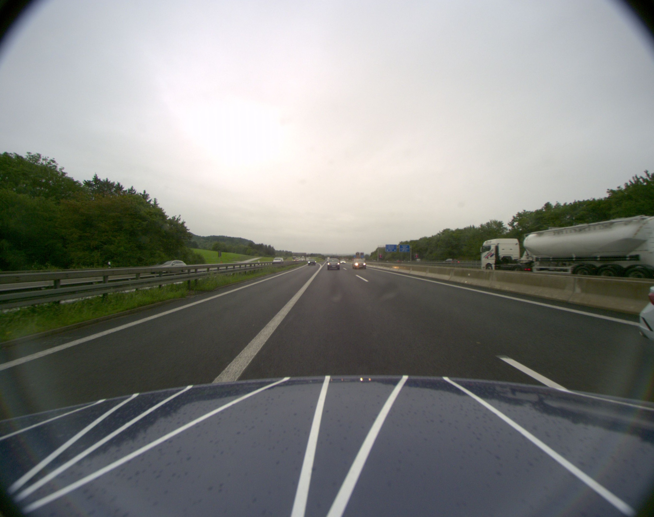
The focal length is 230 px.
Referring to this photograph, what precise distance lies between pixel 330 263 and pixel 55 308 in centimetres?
2797

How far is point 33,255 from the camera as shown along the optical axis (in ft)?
90.0

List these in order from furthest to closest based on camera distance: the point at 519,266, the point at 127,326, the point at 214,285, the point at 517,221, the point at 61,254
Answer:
the point at 517,221 > the point at 61,254 > the point at 519,266 > the point at 214,285 > the point at 127,326

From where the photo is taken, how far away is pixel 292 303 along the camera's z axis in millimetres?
8887

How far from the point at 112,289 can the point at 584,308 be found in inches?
467

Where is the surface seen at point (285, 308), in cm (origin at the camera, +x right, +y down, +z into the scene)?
(-151, 165, 803)

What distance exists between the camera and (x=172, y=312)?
7671 millimetres

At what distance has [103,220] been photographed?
2537cm

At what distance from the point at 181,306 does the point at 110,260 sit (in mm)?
26276

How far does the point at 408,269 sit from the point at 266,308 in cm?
1706

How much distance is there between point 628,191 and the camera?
118 feet

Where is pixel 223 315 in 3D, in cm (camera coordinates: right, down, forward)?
(-327, 169, 720)

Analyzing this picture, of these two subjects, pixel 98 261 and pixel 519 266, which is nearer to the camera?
pixel 519 266

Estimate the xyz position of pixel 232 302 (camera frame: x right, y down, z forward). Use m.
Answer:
(-3.88, 1.67, 9.28)

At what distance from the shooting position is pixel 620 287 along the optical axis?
3597 millimetres

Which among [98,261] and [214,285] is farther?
[98,261]

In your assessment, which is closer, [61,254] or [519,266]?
[519,266]

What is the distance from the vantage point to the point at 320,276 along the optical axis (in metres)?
21.3

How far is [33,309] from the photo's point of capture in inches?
213

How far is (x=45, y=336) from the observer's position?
522 cm

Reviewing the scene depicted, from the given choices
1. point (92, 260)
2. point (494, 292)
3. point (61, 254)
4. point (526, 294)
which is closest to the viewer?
point (526, 294)

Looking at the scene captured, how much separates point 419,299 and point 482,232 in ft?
250

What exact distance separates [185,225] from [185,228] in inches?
21.0
